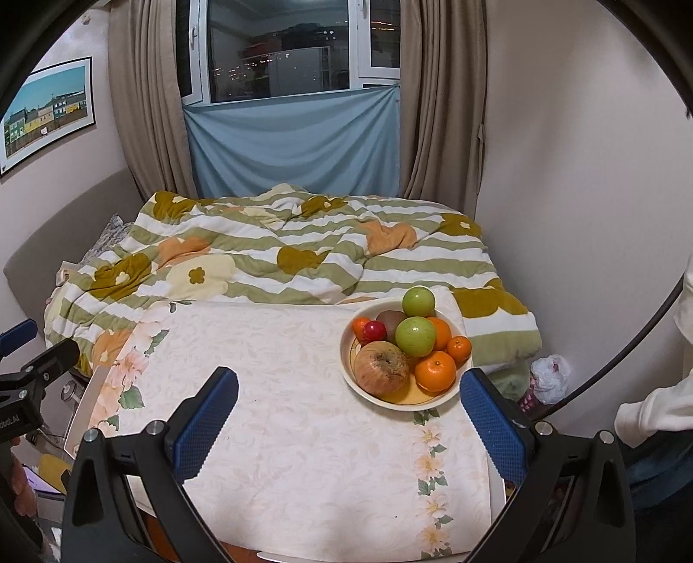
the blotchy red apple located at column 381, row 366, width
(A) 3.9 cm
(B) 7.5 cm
B

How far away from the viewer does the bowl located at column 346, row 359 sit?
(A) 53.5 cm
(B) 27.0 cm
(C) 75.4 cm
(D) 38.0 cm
D

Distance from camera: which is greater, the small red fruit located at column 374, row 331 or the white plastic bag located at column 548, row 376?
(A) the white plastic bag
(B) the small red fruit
A

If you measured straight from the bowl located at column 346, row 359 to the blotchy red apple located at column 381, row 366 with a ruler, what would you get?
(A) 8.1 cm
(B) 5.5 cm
A

